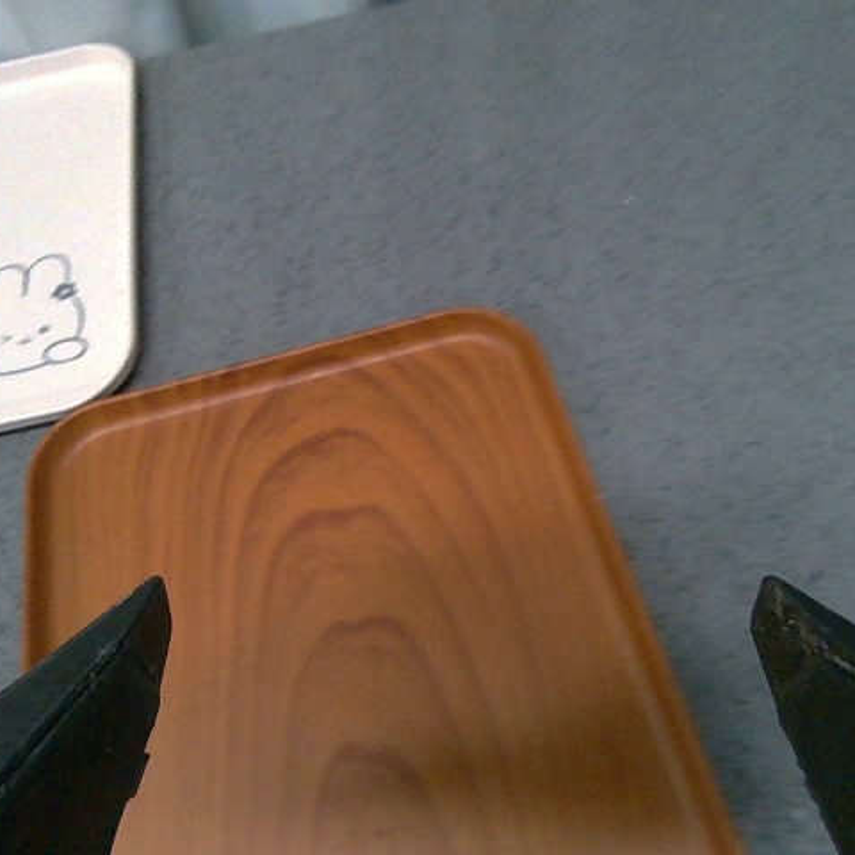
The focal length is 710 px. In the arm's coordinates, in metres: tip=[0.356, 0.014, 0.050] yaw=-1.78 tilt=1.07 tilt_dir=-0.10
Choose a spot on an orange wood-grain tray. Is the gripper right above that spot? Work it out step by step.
Orange wood-grain tray: at (351, 588)
Where the gripper would land: (496, 740)
Error right in the image ≈ -0.050 m
Error up in the image ≈ 0.051 m
Image right, in the arm's axes = (cos(yaw), sin(yaw)) = (cos(-1.78), sin(-1.78)) = (-0.208, -0.978)
Image up, in the arm's axes = (-sin(yaw), cos(yaw)) = (0.978, -0.208)
Move = error right * image right + error up * image up = -0.050 * (-0.208, -0.978) + 0.051 * (0.978, -0.208) = (0.060, 0.038) m
New position = tip + move = (0.356, 0.014) + (0.060, 0.038) = (0.416, 0.052) m
Length of the move = sqrt(0.060^2 + 0.038^2) = 0.071 m
Lined up (within 0.02 m)? 0.071 >= 0.02, so no
